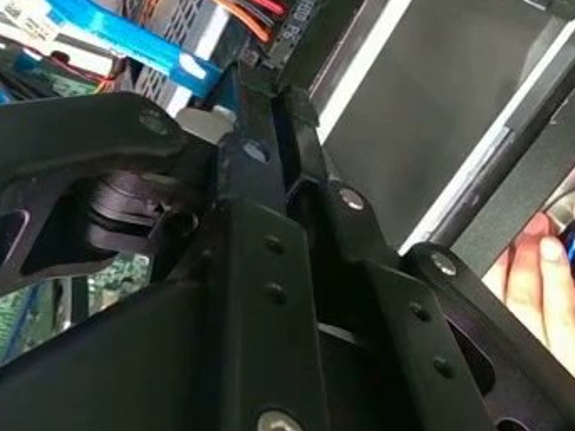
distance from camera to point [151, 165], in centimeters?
About 11.1 cm.
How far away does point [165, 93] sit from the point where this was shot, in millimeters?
Roughly 192 mm.
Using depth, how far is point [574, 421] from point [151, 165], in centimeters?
Estimated: 7.4 cm.
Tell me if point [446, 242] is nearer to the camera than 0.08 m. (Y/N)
N.
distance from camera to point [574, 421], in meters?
It's 0.100 m away.
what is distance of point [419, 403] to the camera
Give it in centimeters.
It's about 8.2 cm away.
